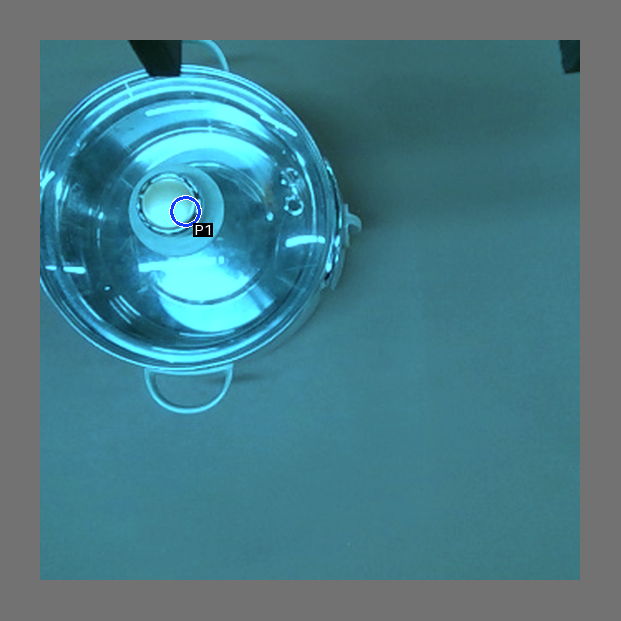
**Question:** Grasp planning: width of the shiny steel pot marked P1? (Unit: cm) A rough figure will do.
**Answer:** around 25 centimetres

